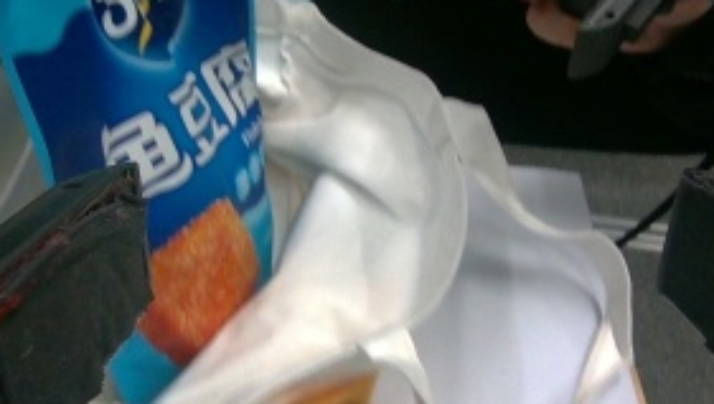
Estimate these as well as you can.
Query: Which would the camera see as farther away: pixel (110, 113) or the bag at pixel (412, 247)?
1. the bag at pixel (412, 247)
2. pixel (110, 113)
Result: 1
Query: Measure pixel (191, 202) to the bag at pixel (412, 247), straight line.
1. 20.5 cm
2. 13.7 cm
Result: 2
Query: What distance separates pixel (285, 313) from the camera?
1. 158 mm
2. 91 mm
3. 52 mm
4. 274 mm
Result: 4
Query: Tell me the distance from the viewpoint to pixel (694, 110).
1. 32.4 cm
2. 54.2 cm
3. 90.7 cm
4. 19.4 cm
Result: 1
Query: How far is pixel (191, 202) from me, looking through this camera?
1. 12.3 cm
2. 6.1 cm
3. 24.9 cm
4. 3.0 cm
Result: 3
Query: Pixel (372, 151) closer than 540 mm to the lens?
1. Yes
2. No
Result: 1
